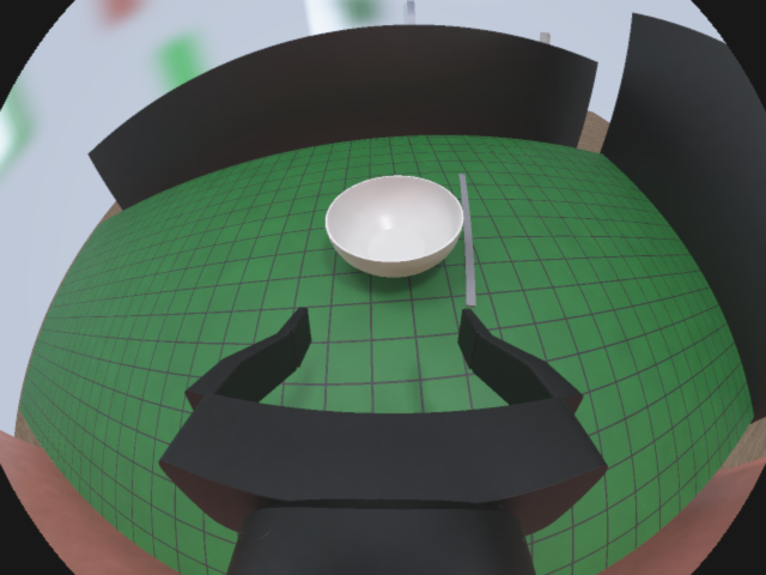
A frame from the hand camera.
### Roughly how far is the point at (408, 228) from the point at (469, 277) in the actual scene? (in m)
0.10 m

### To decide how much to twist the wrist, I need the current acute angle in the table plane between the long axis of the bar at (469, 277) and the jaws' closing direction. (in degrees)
81 deg

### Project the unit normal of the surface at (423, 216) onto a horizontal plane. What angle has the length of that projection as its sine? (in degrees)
42 deg

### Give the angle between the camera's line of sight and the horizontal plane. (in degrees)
54 deg

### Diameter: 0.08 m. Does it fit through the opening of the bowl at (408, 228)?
yes

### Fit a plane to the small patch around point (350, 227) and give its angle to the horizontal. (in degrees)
48 deg

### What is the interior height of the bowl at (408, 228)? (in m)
0.06 m

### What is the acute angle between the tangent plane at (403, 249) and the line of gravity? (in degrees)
90 deg

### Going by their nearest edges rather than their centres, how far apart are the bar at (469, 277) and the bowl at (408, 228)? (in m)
0.03 m

